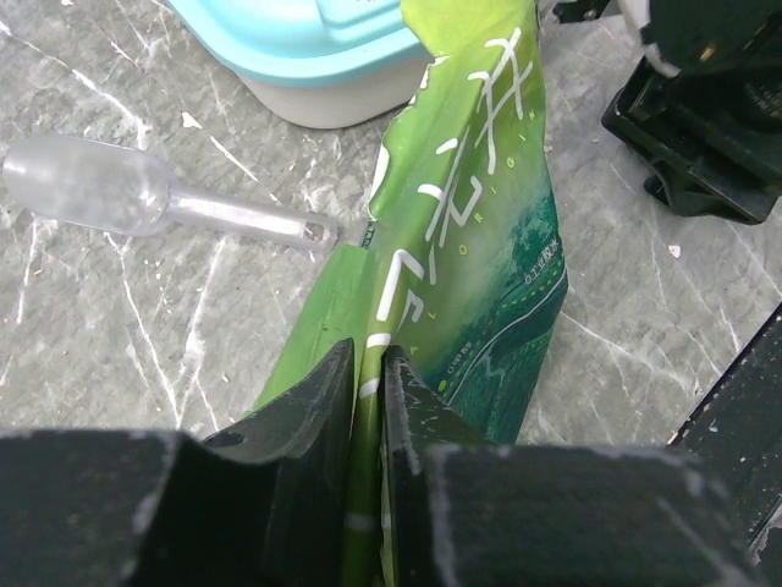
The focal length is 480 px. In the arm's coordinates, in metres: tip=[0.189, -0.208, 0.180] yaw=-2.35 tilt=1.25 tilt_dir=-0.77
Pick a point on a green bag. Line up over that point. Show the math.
Green bag: at (455, 278)
Spot straight below the gripper: (370, 353)
Error right in the picture ≈ 0.028 m
Error up in the picture ≈ 0.031 m
Picture right, in the arm's axes = (cos(yaw), sin(yaw)) = (cos(-2.35), sin(-2.35)) = (-0.703, -0.711)
Picture up, in the arm's axes = (-sin(yaw), cos(yaw)) = (0.711, -0.703)
Move = error right × picture right + error up × picture up = 0.028 × (-0.703, -0.711) + 0.031 × (0.711, -0.703) = (0.002, -0.042) m
New position = tip + move = (0.189, -0.208) + (0.002, -0.042) = (0.191, -0.250) m
Length of the move = √(0.002² + (-0.042)²) = 0.042 m
Lined up to begin with (within 0.02 m)? 0.042 ≥ 0.02, so no
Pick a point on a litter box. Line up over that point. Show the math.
Litter box: at (330, 64)
Spot straight below the gripper: (370, 353)
Error right in the picture ≈ -0.033 m
Error up in the picture ≈ 0.193 m
Picture right, in the arm's axes = (cos(yaw), sin(yaw)) = (cos(-2.35), sin(-2.35)) = (-0.703, -0.711)
Picture up, in the arm's axes = (-sin(yaw), cos(yaw)) = (0.711, -0.703)
Move = error right × picture right + error up × picture up = -0.033 × (-0.703, -0.711) + 0.193 × (0.711, -0.703) = (0.160, -0.112) m
New position = tip + move = (0.189, -0.208) + (0.160, -0.112) = (0.349, -0.320) m
Length of the move = √(0.160² + (-0.112)²) = 0.195 m
Lined up to begin with (within 0.02 m)? 0.195 ≥ 0.02, so no
